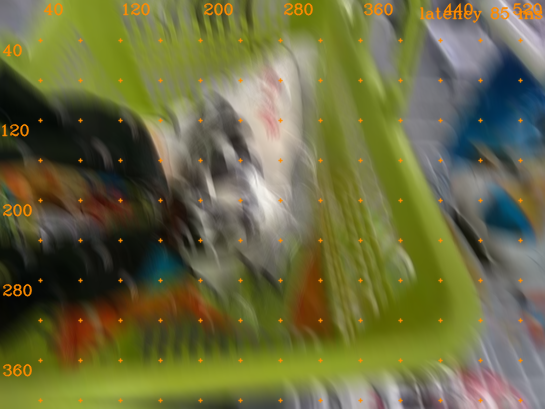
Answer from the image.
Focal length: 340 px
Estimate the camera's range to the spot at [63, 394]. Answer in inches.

5.0

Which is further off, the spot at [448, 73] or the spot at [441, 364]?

spot at [448, 73]

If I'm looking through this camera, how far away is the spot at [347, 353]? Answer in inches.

5.1

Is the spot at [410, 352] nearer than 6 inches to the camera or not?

yes

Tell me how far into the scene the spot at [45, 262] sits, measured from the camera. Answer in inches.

4.4

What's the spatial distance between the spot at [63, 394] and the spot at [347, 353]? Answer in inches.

4.4

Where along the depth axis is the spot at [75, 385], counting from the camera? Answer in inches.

5.1

